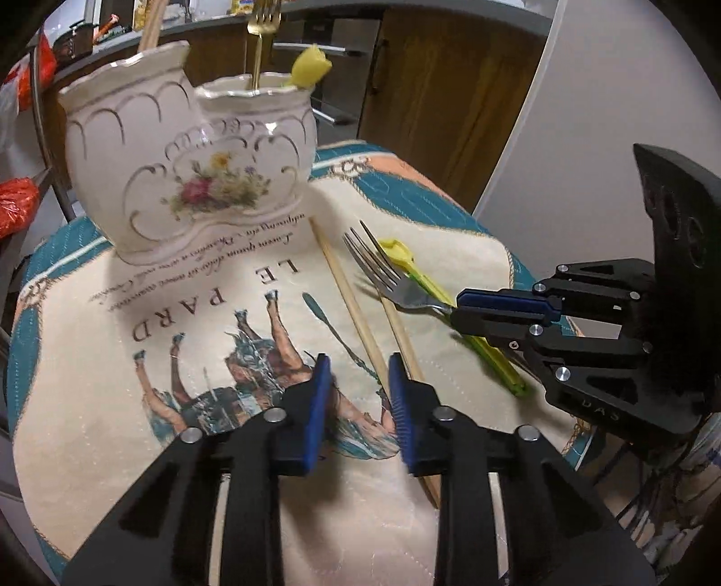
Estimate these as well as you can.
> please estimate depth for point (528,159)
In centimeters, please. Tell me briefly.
In this image, the depth of point (528,159) is roughly 26.5 centimeters.
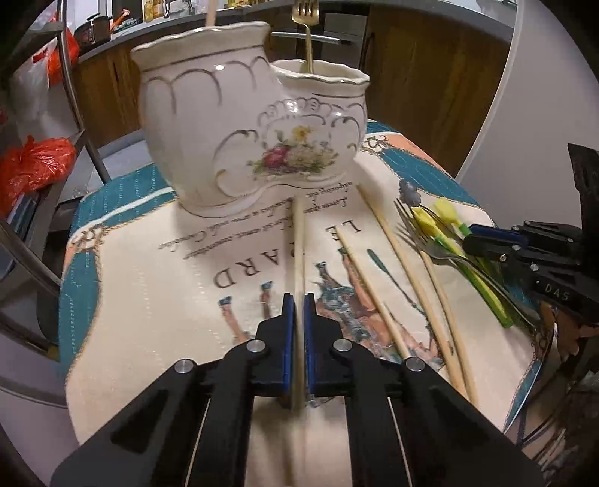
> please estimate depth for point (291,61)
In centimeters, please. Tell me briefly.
In this image, the depth of point (291,61) is roughly 15.1 centimeters.
